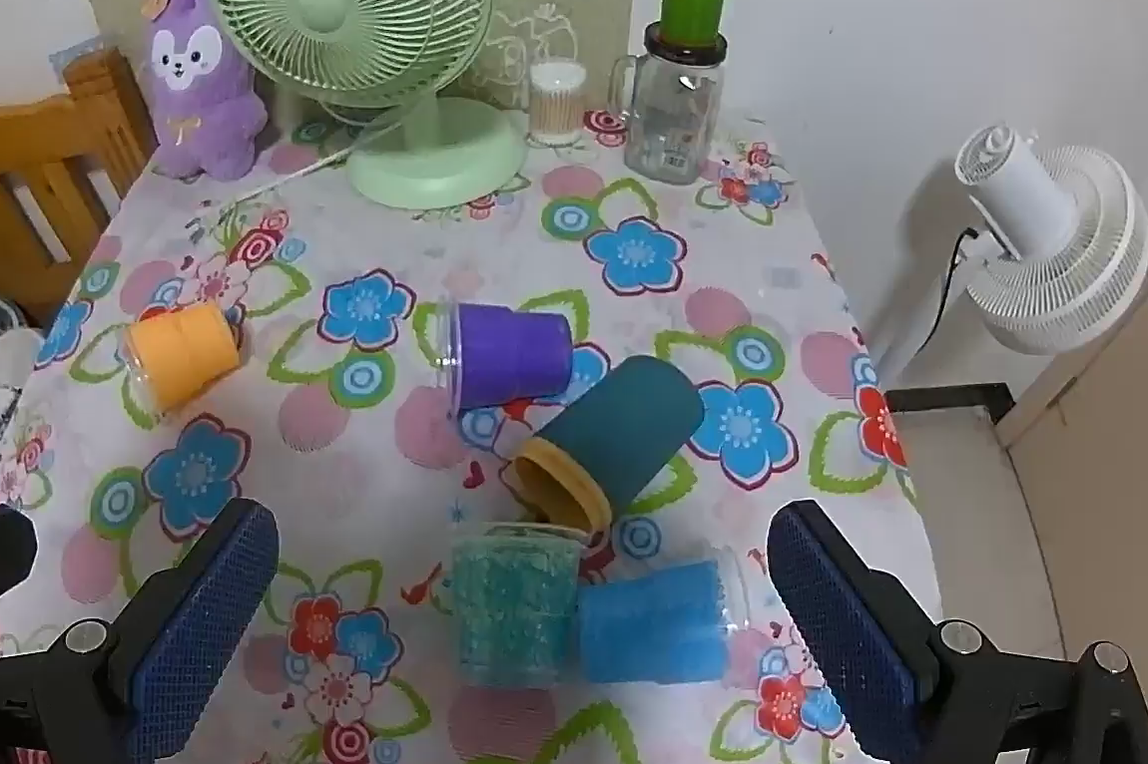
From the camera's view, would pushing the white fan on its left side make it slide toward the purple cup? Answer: no
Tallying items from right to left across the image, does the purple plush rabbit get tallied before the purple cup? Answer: no
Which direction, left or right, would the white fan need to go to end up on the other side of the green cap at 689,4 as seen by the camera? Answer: left
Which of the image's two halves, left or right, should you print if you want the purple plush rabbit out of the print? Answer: right
